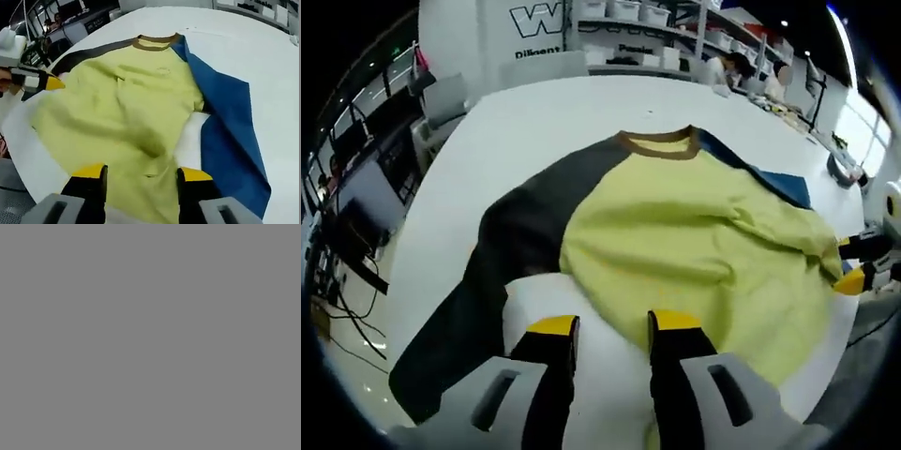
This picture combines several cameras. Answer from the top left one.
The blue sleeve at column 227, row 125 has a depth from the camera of 0.139 metres.
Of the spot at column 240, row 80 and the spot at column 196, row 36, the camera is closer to the spot at column 240, row 80.
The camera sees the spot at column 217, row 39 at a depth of 0.311 metres.
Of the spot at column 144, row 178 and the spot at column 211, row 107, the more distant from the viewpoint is the spot at column 211, row 107.
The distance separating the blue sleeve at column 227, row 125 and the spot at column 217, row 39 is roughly 0.305 metres.
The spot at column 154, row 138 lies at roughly 0.147 metres from the camera.
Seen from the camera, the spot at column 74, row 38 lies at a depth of 1.718 metres.
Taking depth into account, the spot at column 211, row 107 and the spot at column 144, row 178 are 0.121 metres apart.
